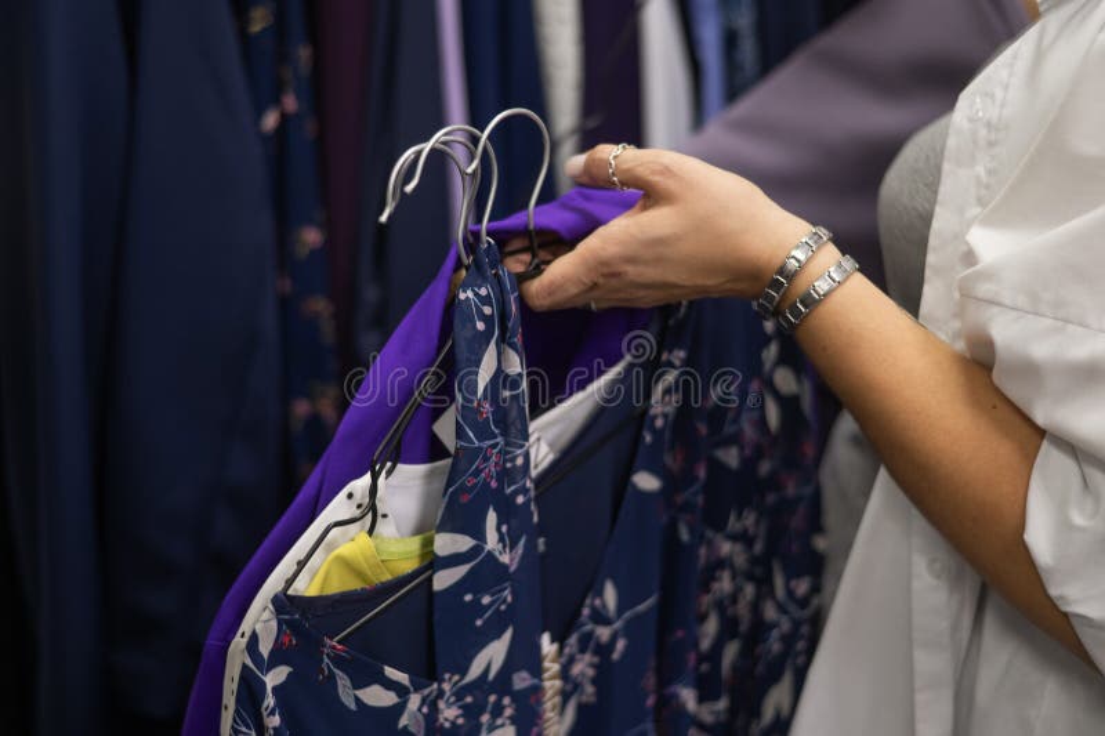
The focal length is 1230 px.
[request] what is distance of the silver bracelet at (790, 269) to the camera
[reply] About 66.5 centimetres.
